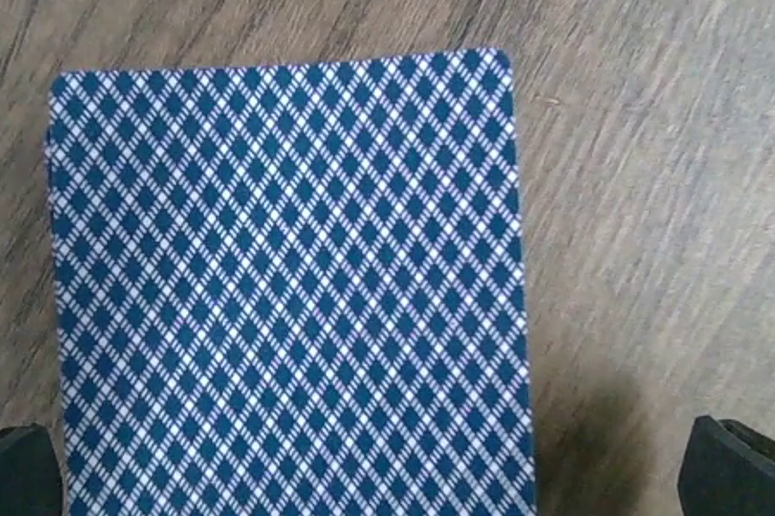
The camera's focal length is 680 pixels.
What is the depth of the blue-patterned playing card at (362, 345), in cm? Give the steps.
Actual size: about 6.9 cm
Edges: (62, 363), (524, 336)
Size in the image = sqrt((524 - 62)^2 + (363 - 336)^2) = 463 px
Distance from the camera = focal length * actual size / size in the image = 680 * 6.9 / 463 = 10.1 cm
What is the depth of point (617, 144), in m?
0.11
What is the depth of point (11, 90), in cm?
10.9
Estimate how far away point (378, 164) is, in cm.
10.2
